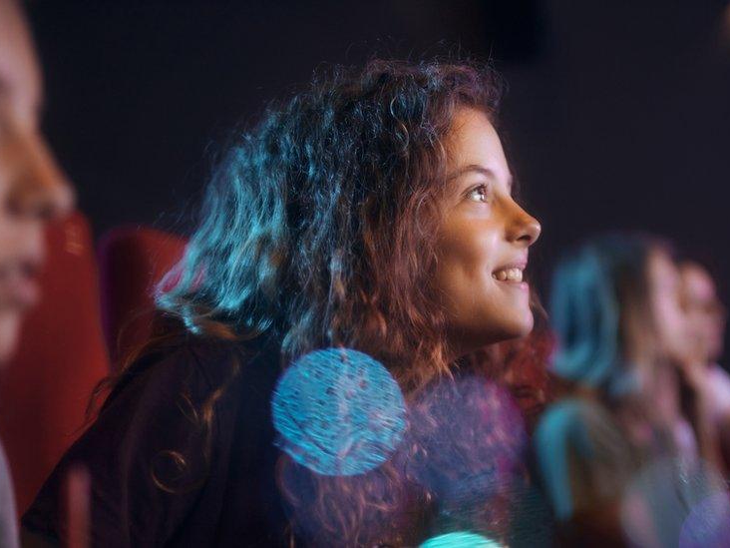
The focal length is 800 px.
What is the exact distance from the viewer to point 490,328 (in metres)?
0.71

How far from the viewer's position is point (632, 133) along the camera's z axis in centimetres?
185

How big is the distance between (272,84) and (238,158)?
0.33 meters

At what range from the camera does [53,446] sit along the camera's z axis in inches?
30.9

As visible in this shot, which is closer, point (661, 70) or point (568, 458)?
point (568, 458)

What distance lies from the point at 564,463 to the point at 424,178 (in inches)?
25.8

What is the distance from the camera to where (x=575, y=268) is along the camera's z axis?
1.48m

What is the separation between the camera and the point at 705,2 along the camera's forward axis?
1781 mm

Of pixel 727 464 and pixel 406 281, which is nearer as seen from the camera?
pixel 406 281

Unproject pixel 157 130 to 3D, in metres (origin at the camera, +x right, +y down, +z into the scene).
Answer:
(-0.30, -0.20, 1.15)

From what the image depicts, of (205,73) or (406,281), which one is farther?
(205,73)

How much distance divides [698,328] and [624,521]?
622mm

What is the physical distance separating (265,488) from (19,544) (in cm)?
24

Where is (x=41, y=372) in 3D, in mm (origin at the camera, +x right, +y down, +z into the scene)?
(-296, 90, 741)

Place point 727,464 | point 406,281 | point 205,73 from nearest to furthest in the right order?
point 406,281 < point 205,73 < point 727,464

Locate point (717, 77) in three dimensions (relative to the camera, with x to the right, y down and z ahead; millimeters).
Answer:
(817, -455, 1837)

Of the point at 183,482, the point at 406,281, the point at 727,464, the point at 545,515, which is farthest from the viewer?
the point at 727,464

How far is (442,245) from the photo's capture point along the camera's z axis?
72 centimetres

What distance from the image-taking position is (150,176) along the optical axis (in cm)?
114

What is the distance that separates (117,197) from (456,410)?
57 cm

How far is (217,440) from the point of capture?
65 cm

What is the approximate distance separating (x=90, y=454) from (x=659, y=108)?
1.63 metres

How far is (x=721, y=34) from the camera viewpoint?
1.81 metres
